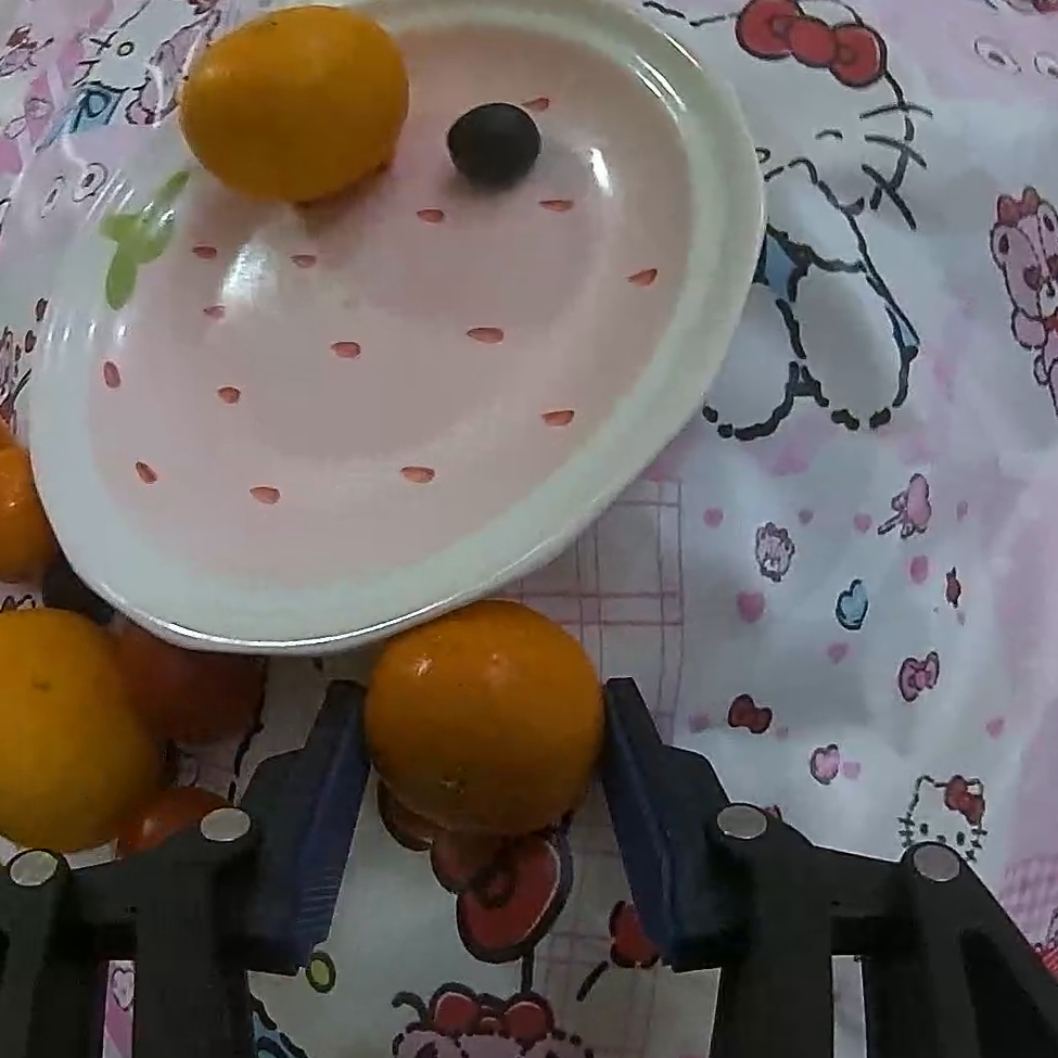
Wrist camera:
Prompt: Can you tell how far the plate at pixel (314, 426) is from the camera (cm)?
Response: 16.0 centimetres, roughly.

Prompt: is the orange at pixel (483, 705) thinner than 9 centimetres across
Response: Yes

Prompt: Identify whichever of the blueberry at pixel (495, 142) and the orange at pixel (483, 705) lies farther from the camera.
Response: My answer is the blueberry.

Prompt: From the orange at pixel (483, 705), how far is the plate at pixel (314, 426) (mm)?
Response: Around 89 millimetres.

